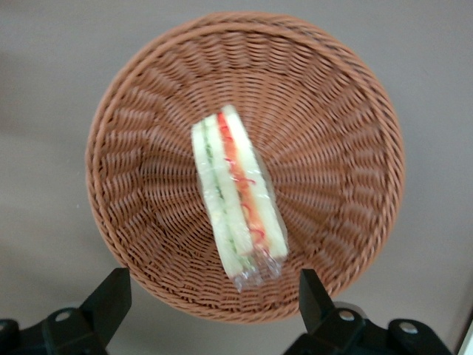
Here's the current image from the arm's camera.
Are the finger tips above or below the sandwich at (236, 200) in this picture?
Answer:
below
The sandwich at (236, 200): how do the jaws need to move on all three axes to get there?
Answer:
1.1 cm to the right, 2.8 cm up and 6.2 cm forward
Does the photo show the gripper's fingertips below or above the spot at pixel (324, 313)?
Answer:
above
